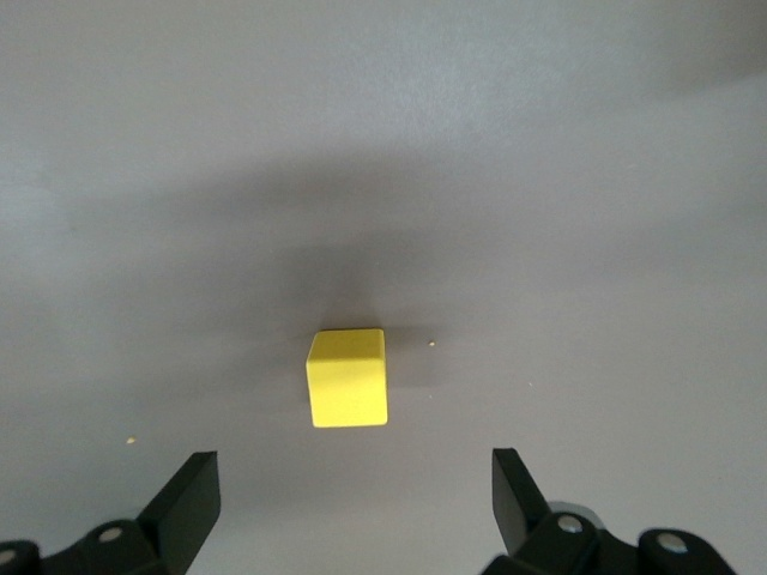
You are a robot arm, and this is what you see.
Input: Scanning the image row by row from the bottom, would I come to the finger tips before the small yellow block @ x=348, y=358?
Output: Yes
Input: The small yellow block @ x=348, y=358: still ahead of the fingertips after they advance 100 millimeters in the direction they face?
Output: Yes
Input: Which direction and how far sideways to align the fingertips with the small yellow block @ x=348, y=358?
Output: Left by 0.012 meters
